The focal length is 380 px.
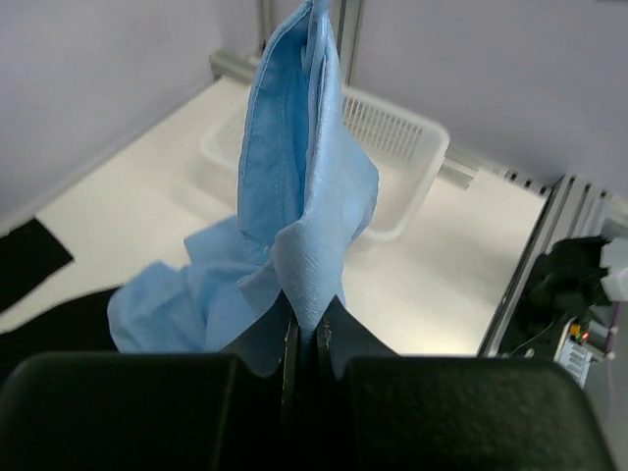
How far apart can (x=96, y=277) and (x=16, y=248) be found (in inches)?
5.49

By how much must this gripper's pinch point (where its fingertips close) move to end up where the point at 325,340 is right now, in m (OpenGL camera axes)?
(0.004, -0.003, 0.063)

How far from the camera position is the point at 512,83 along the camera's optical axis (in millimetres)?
675

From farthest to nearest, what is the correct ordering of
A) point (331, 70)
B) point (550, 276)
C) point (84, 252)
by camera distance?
point (84, 252) > point (550, 276) > point (331, 70)

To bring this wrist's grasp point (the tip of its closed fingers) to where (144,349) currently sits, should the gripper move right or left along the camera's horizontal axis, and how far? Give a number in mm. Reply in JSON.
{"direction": "left", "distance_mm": 221}

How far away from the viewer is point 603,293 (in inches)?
18.00

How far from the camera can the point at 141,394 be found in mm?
32

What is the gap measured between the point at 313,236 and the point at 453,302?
540mm

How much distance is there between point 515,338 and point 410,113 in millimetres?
396

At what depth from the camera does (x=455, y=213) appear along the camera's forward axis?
67.8 cm

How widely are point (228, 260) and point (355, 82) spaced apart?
0.536 meters

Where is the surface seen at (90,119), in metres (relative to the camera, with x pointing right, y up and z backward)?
(-0.389, 0.207, -0.655)

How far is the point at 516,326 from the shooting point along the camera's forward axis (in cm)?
56.2

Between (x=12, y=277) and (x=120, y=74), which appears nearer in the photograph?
(x=12, y=277)

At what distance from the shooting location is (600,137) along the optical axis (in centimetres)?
65.6

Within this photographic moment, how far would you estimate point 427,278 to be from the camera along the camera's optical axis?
60.6cm

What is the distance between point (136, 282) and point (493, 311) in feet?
1.752

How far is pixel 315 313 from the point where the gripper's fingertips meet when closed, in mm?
48

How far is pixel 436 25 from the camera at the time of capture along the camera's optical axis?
2.230 ft

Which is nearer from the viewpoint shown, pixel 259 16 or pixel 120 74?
pixel 120 74

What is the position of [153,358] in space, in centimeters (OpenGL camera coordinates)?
(-1.5, -1.1, -3.4)

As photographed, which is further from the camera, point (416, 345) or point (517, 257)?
point (517, 257)

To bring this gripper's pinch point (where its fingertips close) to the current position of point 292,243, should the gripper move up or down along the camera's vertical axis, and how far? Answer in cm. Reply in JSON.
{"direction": "up", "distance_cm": 1.8}

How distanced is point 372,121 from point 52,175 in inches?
22.24

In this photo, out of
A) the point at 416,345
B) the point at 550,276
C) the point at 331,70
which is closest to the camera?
the point at 331,70

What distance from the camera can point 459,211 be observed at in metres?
0.681

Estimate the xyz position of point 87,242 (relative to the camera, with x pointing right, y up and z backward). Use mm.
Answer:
(-364, -6, -607)
